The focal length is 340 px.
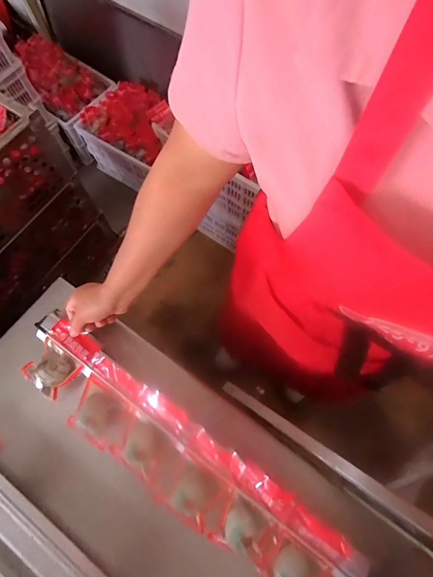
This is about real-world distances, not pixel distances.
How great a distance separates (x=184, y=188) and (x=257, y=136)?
19.8 centimetres

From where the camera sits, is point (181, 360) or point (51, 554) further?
point (181, 360)

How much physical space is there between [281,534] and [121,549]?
0.972 feet

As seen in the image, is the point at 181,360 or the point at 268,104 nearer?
the point at 268,104

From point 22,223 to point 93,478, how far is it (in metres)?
0.504

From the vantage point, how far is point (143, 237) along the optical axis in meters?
0.435

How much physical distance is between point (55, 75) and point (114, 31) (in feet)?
1.076

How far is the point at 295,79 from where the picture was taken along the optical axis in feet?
0.579

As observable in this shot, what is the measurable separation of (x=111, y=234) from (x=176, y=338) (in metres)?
0.473

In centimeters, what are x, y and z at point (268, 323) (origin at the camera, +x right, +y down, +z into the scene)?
(8.3, 5.5, 53.9)

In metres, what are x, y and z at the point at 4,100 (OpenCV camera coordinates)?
(-0.369, -0.327, 0.588)

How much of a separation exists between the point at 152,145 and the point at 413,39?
136.7 centimetres

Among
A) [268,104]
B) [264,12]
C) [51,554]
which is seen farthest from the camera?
[51,554]

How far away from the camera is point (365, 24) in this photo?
14.8 cm

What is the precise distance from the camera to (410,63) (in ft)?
0.482

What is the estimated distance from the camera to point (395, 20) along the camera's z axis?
0.143m

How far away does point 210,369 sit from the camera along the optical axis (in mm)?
1235

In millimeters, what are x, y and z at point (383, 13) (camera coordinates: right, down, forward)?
(73, -120, 143)

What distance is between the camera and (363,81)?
16.4 cm

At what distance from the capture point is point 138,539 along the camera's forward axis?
0.608 meters

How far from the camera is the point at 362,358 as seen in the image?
0.437 metres

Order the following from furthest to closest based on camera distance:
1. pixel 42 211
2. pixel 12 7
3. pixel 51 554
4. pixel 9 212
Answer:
pixel 12 7, pixel 42 211, pixel 9 212, pixel 51 554

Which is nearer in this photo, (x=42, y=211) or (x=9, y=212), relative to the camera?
(x=9, y=212)
